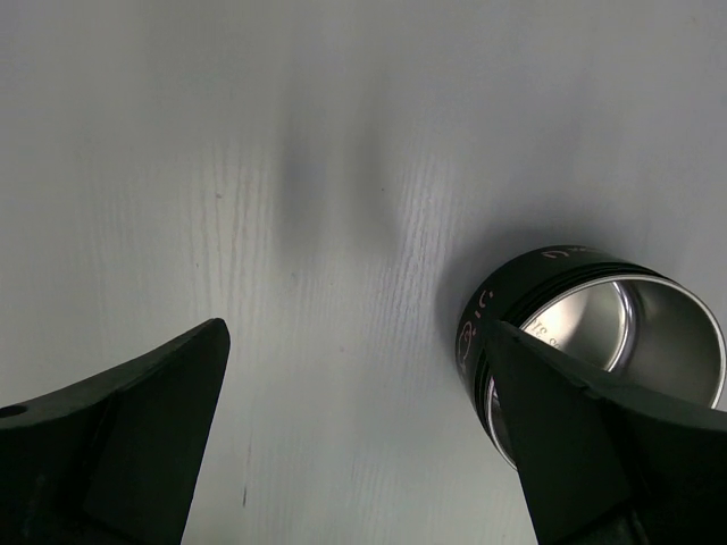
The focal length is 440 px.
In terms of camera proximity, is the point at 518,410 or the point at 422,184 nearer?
the point at 518,410

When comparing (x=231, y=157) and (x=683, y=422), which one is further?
(x=231, y=157)

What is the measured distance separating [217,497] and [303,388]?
0.318 ft

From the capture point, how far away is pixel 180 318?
0.807ft

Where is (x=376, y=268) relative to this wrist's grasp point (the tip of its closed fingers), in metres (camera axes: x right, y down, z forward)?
(0.008, -0.024, 0.098)

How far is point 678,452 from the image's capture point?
61 mm

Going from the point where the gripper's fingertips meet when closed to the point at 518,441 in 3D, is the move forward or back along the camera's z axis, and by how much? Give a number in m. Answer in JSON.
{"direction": "back", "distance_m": 0.028}

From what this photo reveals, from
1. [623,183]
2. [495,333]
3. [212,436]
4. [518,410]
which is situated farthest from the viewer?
[212,436]

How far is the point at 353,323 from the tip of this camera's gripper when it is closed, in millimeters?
107

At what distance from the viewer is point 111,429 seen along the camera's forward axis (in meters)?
0.080

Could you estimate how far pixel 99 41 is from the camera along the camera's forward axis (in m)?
0.204

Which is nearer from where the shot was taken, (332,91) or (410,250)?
(332,91)

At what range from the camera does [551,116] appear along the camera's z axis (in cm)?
23.1

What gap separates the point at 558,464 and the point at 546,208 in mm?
177

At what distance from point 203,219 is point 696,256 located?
28.5 centimetres

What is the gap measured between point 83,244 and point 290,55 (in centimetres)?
14.4

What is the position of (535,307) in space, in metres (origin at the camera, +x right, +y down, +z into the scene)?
(0.078, 0.014, 0.202)

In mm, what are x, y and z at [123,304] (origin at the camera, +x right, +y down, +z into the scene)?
(-133, 15, 241)

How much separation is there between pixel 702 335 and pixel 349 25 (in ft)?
0.745

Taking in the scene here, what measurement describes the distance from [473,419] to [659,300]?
0.128m

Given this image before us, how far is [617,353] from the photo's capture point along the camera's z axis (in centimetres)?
27.3

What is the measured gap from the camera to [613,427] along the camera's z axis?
0.251 feet

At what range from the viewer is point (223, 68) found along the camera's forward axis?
21.1 cm

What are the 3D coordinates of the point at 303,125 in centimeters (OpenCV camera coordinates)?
(-3.1, -7.6, 22.2)

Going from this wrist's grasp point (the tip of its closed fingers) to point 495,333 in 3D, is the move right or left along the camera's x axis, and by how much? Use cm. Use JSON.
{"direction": "right", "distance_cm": 4.4}

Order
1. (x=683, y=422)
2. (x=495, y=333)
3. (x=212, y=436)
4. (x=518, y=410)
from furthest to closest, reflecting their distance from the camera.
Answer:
(x=212, y=436) → (x=495, y=333) → (x=518, y=410) → (x=683, y=422)

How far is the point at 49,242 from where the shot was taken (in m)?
0.228
